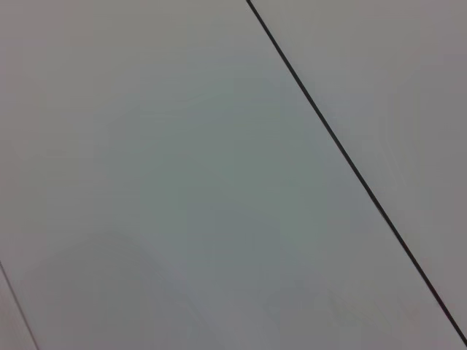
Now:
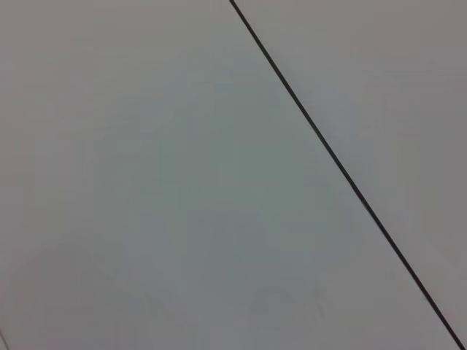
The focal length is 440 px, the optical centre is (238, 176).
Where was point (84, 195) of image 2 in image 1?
[109, 195]
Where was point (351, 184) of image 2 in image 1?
[367, 190]
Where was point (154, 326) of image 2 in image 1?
[174, 321]
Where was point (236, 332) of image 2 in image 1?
[253, 330]
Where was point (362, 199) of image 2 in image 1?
[378, 205]
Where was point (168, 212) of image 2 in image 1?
[189, 213]
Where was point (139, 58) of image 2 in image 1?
[164, 65]
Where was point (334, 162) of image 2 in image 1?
[351, 169]
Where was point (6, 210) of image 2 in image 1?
[35, 207]
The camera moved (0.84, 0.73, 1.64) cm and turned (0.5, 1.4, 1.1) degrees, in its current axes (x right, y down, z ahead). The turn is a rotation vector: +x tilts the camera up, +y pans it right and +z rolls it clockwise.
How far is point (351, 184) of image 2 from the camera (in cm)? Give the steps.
In image 1: (367, 190)
Lens distortion: small
With the camera's turn undone = (367, 190) rotated by (-0.5, -1.4, -1.1) degrees = (356, 191)
Disparity in y = 191 − 184 = 7 px, too small to triangulate
Estimated depth ≈ 37.2 cm
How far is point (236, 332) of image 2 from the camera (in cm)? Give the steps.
In image 1: (253, 330)
Lens distortion: small
With the camera's turn undone = (253, 330) rotated by (-0.5, -1.4, -1.1) degrees = (245, 334)
Disparity in x = 245 − 236 = 9 px, too small to triangulate
Estimated depth ≈ 39.3 cm
